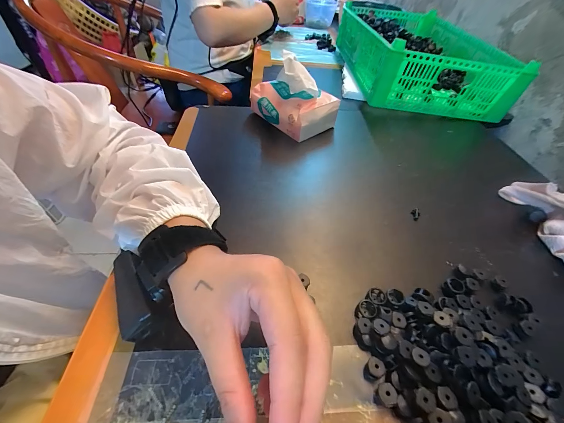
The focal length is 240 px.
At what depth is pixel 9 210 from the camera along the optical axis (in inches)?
7.07

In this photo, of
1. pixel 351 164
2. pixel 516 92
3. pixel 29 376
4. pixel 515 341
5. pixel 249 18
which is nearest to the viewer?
pixel 515 341

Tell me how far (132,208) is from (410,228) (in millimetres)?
305

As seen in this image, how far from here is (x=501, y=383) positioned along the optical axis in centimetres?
17.3

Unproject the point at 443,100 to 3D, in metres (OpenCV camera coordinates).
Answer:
(0.324, -0.223, 0.485)

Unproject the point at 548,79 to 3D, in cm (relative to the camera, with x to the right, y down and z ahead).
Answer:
(53.4, -26.4, 48.4)

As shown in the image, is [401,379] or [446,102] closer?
[401,379]

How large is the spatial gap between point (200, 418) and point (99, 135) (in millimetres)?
265

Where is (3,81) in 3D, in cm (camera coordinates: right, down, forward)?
(-21.0, -9.7, 18.2)

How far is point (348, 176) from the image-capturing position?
14.36 inches

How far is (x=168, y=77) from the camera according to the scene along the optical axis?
719 millimetres

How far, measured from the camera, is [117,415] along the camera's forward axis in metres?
0.164

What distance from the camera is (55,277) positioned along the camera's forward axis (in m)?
0.238

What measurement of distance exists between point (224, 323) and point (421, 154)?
41.4 cm

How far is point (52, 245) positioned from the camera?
0.237 meters

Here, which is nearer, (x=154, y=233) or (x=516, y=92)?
(x=154, y=233)

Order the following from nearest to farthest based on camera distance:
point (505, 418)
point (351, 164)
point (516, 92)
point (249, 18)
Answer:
point (505, 418) → point (351, 164) → point (516, 92) → point (249, 18)

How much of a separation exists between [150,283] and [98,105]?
19.8cm

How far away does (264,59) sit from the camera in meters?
0.692

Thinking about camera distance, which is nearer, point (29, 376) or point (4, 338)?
point (4, 338)

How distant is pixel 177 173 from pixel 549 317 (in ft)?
1.243

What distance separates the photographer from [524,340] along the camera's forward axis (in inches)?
8.15

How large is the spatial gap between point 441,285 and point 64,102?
41.2cm
